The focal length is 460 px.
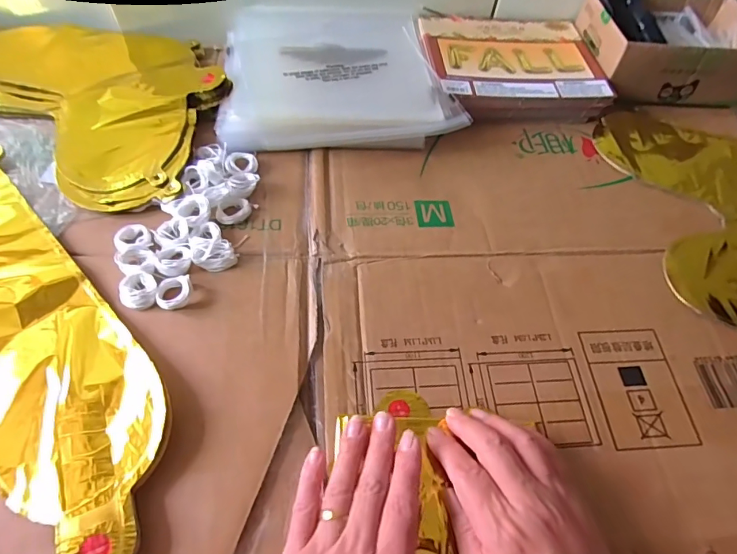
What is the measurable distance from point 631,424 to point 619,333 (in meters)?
0.073

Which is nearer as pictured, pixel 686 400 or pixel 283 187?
pixel 686 400

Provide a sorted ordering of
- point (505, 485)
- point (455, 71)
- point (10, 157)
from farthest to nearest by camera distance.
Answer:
point (455, 71)
point (10, 157)
point (505, 485)

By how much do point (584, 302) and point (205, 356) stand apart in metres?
0.305

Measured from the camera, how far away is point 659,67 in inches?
20.25

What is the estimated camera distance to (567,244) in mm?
422

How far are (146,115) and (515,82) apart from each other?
0.393 metres

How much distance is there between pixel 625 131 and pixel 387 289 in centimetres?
34.3

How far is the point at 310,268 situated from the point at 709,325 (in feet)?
1.104

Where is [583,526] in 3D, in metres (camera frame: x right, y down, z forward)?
(0.122, 0.141, 0.264)

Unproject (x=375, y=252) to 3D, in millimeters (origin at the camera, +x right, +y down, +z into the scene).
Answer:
(6, -21, 401)

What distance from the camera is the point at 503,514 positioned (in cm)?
25.7

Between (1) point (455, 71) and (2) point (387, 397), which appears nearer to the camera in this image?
(2) point (387, 397)

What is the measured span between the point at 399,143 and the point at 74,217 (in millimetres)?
305

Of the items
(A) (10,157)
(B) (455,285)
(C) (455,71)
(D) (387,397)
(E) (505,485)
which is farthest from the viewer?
(C) (455,71)

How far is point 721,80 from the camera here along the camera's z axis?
53.2 centimetres

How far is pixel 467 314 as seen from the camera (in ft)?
1.234

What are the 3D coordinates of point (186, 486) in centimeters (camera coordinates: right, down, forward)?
(-11.4, 13.1, 29.1)

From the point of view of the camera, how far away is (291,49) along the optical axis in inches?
20.55

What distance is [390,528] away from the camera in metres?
0.262

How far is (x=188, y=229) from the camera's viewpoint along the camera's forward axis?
0.396 m

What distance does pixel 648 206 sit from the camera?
0.454 m
